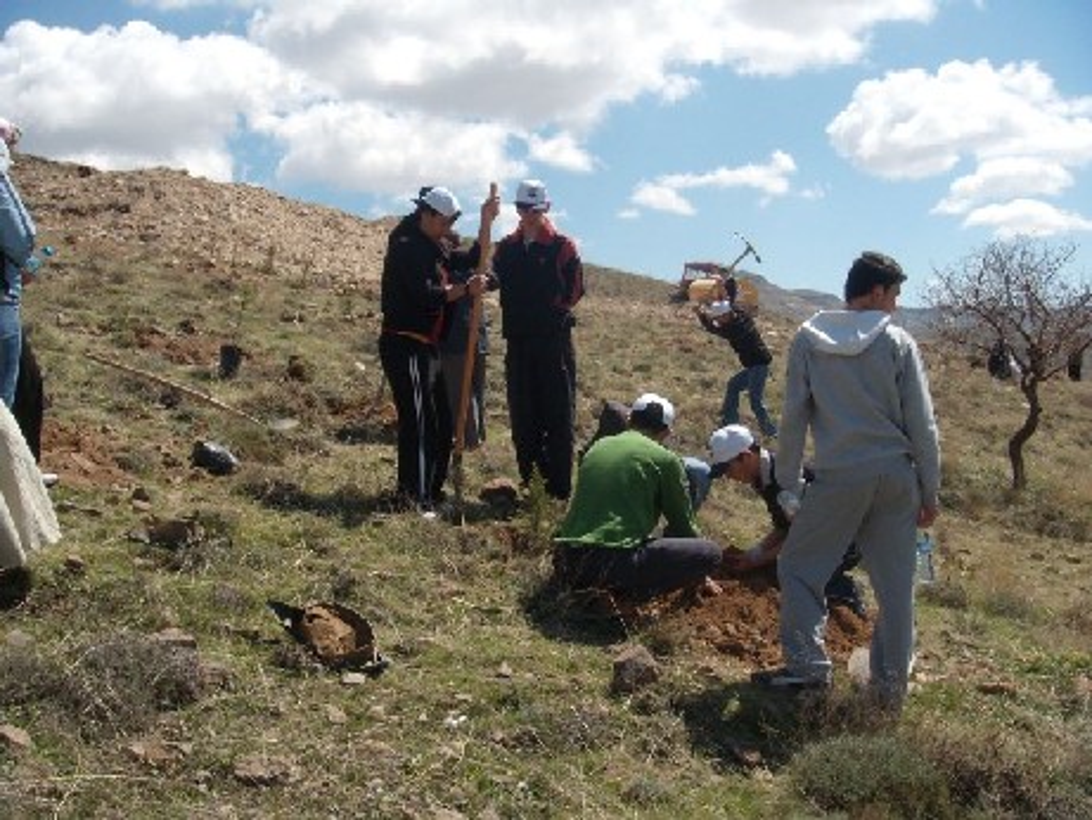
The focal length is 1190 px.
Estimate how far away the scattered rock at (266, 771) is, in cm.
367.7
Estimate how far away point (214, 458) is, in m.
7.367
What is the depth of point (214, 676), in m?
4.246
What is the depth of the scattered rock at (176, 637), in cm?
434.4
